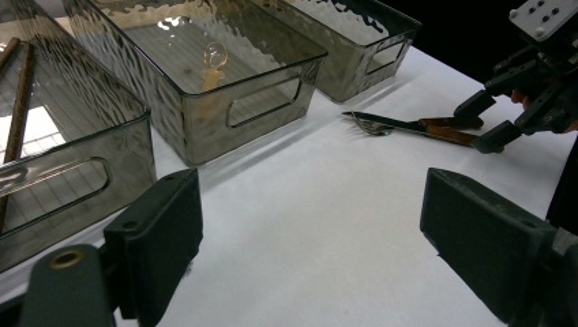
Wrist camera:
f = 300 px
Find the distance between the surface at (229,215) and the camera.
The camera depth at the surface at (229,215) is 22.9 cm.
What is the depth value of the surface at (235,158)?
Measured from the camera, the surface at (235,158) is 27.0 cm away.
From the camera, how far is the surface at (250,303)?
The depth of the surface at (250,303) is 19.0 cm.
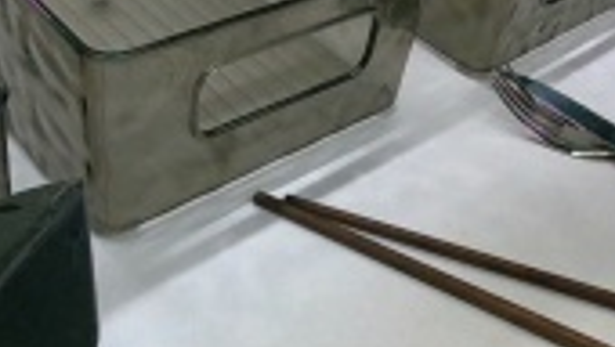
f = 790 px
Find the distance between the surface at (320,323) and the camera.
The camera depth at the surface at (320,323) is 25.7 cm.
What is the depth value of the surface at (128,262)?
Measured from the camera, the surface at (128,262) is 26.5 cm away.
From the camera, how far is the surface at (385,280)?
The depth of the surface at (385,280) is 27.5 cm.
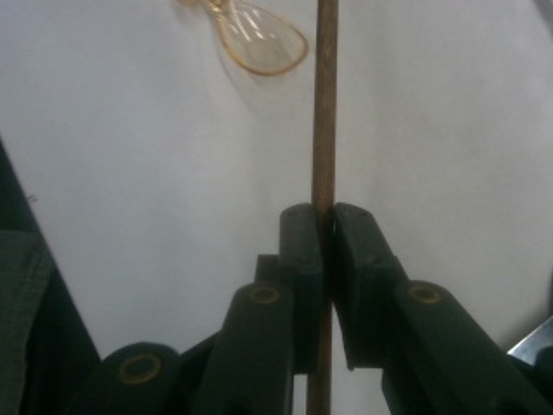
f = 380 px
Find the distance between the surface at (102,268) and the camera.
The camera depth at the surface at (102,268) is 14.6 cm.
What is the depth value of the surface at (230,120)?
Measured from the camera, the surface at (230,120) is 15.1 cm away.
From the camera, how far is the surface at (237,42)?
The depth of the surface at (237,42) is 15.3 cm.
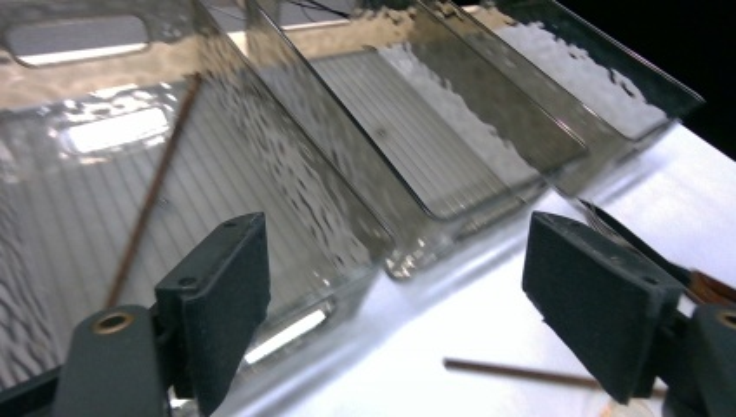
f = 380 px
Find the distance between the surface at (554,280) and the camera.
The camera depth at the surface at (554,280) is 8.9 cm.
What is the depth value of the surface at (676,185)?
Measured from the camera, the surface at (676,185) is 39.6 cm away.
From the camera, how far is the surface at (660,115)?
The depth of the surface at (660,115) is 38.5 cm.
